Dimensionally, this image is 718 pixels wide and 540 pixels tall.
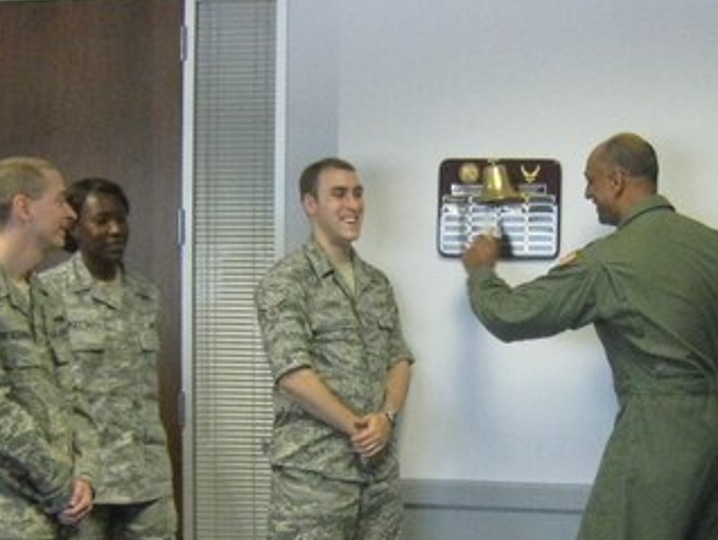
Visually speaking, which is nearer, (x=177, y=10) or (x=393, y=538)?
(x=393, y=538)

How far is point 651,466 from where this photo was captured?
3294 millimetres

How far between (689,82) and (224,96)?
1.78 m

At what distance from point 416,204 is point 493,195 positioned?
256 mm

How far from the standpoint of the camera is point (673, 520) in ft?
10.8

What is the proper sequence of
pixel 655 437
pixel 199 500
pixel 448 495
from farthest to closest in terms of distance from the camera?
pixel 199 500 → pixel 448 495 → pixel 655 437

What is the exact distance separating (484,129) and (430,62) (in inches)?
10.8

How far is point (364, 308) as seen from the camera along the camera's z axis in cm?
379

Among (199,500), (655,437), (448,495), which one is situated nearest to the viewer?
(655,437)

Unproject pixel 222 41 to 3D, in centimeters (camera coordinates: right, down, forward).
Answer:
(-48, -81, 486)

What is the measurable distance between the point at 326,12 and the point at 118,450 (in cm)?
187

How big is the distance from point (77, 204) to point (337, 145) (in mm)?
907

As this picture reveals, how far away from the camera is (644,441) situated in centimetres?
332

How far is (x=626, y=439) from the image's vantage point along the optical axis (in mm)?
3358

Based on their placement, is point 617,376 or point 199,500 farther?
point 199,500

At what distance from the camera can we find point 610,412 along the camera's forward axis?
12.6 feet

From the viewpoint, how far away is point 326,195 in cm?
376

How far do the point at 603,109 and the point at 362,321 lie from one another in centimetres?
98

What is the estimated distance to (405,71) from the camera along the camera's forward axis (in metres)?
4.09

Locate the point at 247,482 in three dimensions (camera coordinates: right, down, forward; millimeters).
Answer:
(-399, 771, 4750)

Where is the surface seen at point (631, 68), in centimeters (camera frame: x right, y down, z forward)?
(82, -61, 388)

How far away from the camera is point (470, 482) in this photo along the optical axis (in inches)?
154

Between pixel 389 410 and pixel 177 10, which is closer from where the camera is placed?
pixel 389 410
